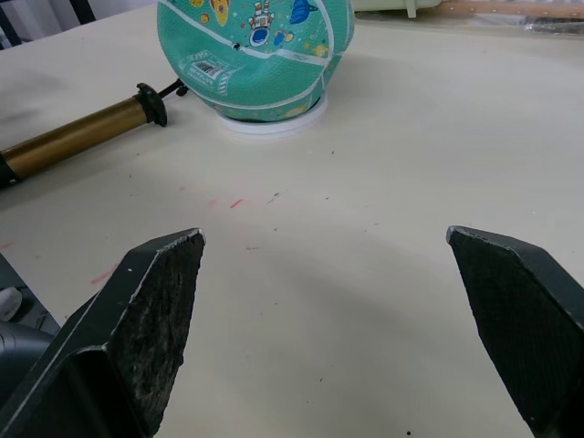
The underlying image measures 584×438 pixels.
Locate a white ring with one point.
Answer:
(271, 127)

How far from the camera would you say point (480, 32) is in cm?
46.7

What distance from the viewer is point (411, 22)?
1.721 ft

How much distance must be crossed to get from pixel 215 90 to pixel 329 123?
0.105 meters

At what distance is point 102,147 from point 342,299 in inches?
11.46

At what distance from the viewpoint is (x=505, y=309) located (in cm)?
7.6

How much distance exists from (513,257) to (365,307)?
114 millimetres

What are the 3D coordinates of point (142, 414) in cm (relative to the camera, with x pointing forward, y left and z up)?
(6.3, 2.7, -3.6)

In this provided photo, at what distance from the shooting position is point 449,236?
0.102 m

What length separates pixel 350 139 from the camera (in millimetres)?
305

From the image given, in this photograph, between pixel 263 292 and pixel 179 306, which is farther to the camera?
pixel 263 292

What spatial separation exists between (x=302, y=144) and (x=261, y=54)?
7.9 cm

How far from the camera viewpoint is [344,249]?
215mm

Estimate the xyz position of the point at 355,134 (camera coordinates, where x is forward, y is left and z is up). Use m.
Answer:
(0.310, -0.054, 0.071)

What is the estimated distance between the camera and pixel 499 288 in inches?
3.07

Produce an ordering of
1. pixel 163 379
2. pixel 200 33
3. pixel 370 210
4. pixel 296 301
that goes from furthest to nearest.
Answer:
pixel 200 33
pixel 370 210
pixel 296 301
pixel 163 379

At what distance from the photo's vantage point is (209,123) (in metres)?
0.359

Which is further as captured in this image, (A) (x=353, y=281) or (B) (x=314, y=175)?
(B) (x=314, y=175)
